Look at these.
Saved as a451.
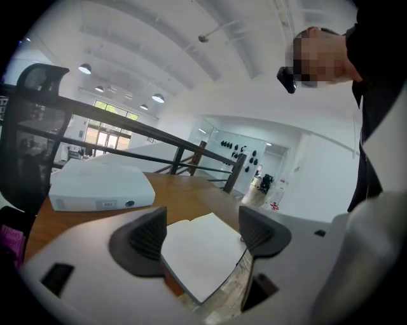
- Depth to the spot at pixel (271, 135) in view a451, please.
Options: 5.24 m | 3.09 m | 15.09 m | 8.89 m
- 3.09 m
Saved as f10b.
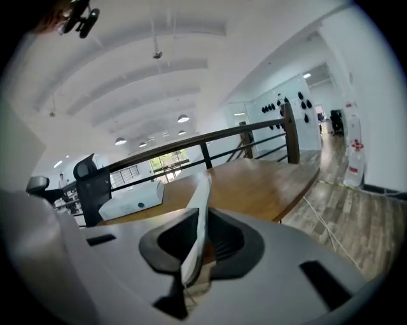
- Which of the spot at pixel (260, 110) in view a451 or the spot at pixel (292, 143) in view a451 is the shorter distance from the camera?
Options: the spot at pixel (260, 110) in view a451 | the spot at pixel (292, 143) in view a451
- the spot at pixel (260, 110) in view a451
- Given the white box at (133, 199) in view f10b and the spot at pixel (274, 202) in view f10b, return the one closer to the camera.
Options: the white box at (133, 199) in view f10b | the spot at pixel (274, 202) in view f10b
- the spot at pixel (274, 202) in view f10b
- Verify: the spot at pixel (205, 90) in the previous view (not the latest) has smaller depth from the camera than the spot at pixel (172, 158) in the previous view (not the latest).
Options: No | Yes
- No
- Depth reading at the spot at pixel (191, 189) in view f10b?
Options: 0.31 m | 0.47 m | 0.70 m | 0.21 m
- 0.47 m
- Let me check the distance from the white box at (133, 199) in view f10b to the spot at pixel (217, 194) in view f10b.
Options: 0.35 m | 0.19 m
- 0.35 m
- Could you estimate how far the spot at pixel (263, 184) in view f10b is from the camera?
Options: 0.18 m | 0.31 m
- 0.31 m
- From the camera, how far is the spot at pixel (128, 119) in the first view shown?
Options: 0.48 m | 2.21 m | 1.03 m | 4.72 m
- 0.48 m
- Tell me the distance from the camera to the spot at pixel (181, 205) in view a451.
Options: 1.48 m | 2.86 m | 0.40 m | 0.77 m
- 0.40 m
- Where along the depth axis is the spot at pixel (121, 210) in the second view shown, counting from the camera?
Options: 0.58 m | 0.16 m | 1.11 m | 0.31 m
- 0.31 m
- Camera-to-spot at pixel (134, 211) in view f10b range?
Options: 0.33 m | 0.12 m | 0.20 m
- 0.33 m
